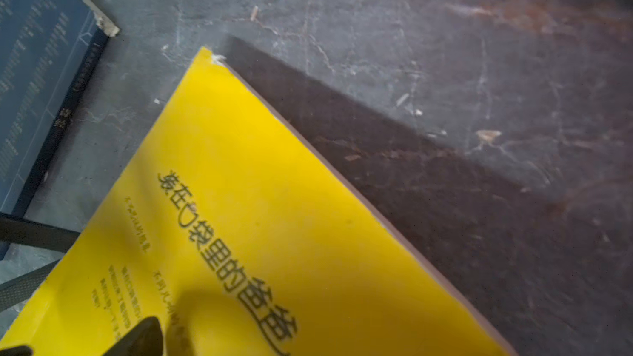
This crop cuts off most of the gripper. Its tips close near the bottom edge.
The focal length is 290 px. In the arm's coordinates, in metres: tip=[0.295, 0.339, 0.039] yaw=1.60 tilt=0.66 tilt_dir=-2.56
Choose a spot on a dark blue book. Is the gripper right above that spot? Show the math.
Dark blue book: pixel (22, 35)
Where the gripper would land: (296, 340)
Offset right in the image ≈ -0.203 m
Offset up in the image ≈ 0.145 m
Image right, in the arm's axes = (cos(yaw), sin(yaw)) = (cos(1.60), sin(1.60)) = (-0.029, 1.000)
Image up, in the arm's axes = (-sin(yaw), cos(yaw)) = (-1.000, -0.029)
Move = offset right × image right + offset up × image up = -0.203 × (-0.029, 1.000) + 0.145 × (-1.000, -0.029) = (-0.139, -0.207) m
Goal = tip + move = (0.295, 0.339) + (-0.139, -0.207) = (0.156, 0.132) m
Length of the move = √((-0.139)² + (-0.207)²) = 0.249 m
Lined up (within 0.02 m)? 0.249 ≥ 0.02, so no
